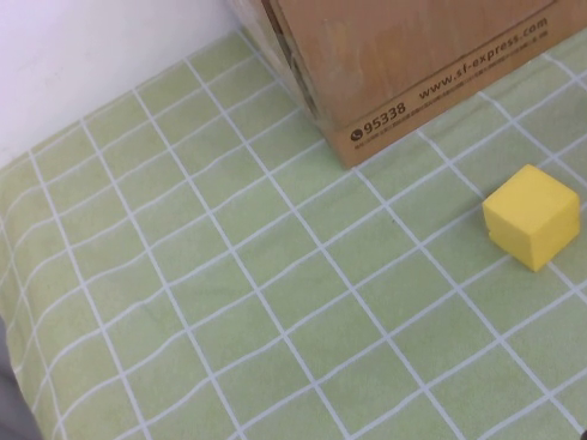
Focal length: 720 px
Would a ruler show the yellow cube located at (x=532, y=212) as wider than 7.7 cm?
no
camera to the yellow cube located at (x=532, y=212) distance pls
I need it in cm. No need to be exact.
about 38 cm
